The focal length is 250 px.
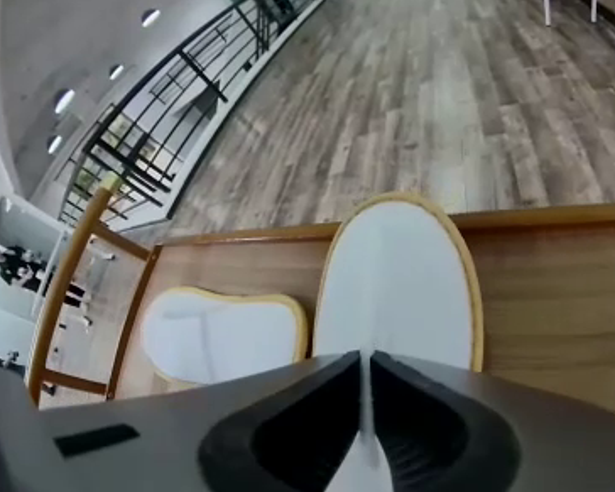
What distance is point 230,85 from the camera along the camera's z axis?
3200 mm

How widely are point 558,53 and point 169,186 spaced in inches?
132.62

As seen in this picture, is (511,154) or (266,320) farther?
(511,154)

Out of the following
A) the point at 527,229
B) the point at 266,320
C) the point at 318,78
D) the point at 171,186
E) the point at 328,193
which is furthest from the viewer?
the point at 171,186

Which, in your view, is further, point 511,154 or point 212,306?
point 511,154

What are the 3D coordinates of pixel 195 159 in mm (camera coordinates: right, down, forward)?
(-1209, -882, 2614)

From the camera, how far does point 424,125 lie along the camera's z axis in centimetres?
108.6

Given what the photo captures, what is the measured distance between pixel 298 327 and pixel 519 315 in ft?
0.47

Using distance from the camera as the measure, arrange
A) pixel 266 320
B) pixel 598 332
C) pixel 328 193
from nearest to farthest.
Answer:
pixel 598 332 → pixel 266 320 → pixel 328 193

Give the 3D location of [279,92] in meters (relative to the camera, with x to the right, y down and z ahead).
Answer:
(-0.341, -1.559, 2.411)

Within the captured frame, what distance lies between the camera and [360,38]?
206.7cm

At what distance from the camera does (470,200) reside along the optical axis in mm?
800

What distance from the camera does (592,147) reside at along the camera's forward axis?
544 millimetres

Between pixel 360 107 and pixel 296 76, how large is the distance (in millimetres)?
1336

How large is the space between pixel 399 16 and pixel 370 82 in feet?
4.24

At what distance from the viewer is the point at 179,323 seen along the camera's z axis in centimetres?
26.4

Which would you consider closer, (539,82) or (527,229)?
(527,229)

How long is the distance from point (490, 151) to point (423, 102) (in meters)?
0.55

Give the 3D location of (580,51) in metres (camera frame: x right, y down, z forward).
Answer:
(1.417, -1.078, 0.659)

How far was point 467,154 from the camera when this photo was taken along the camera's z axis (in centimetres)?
88.2

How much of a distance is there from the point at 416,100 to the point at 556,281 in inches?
57.34

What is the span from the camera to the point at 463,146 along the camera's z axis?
0.91 meters

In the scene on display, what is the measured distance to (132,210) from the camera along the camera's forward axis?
3.20 meters
